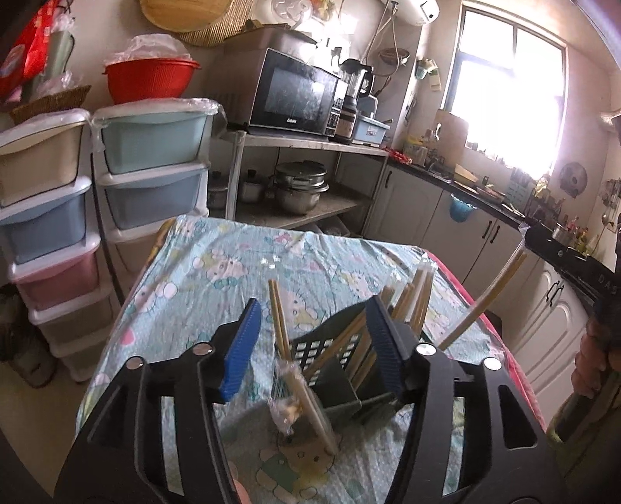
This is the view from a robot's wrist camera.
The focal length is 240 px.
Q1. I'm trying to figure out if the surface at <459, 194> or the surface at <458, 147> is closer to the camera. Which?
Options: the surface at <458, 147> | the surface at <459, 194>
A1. the surface at <459, 194>

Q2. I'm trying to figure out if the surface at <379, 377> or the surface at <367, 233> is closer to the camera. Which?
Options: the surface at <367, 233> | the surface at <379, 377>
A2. the surface at <379, 377>

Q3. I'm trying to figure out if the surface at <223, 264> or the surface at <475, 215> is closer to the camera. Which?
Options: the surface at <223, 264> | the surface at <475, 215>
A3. the surface at <223, 264>

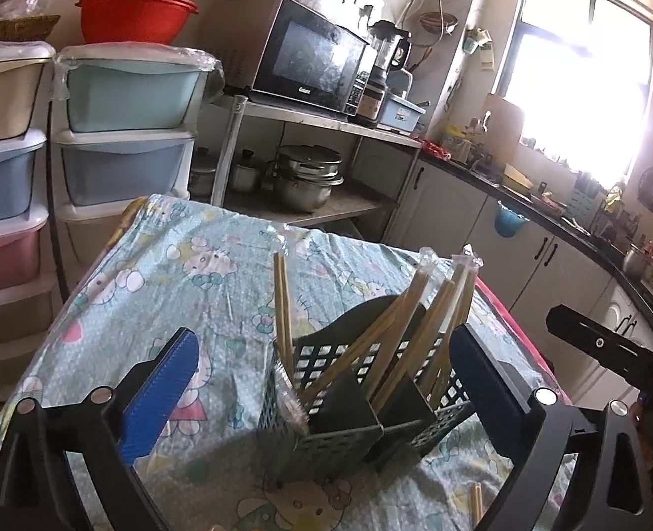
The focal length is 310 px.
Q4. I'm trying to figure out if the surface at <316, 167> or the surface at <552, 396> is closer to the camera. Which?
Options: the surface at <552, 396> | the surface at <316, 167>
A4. the surface at <552, 396>

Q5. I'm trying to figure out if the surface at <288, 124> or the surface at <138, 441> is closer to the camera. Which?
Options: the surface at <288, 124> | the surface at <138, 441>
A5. the surface at <138, 441>

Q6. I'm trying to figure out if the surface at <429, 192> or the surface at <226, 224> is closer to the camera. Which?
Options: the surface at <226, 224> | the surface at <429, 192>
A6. the surface at <226, 224>

